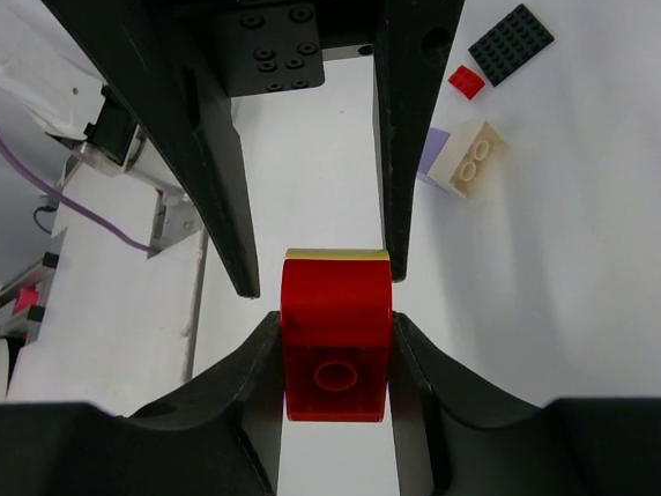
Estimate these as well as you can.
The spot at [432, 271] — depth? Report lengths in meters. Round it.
0.31 m
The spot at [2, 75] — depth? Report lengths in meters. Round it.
0.40 m
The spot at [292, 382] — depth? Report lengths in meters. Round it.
0.14 m
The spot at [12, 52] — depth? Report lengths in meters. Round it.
0.40 m
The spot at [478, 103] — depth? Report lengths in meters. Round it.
0.33 m
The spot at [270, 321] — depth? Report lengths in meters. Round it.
0.13 m
